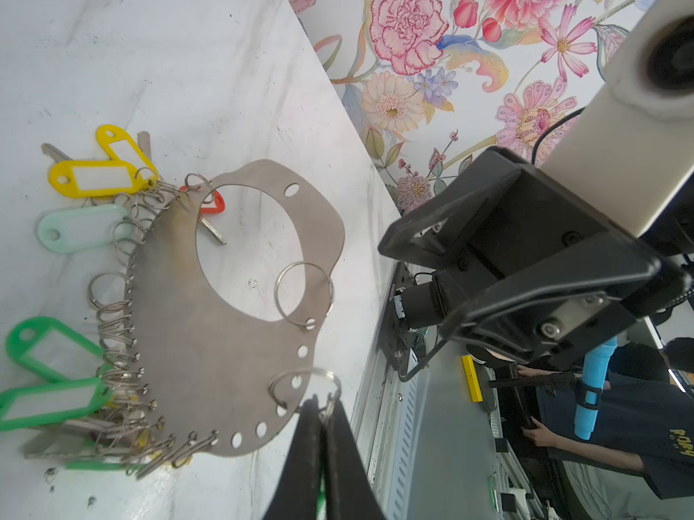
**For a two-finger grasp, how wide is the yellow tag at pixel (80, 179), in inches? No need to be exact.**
1 in

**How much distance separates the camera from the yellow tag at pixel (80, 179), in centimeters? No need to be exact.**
18 cm

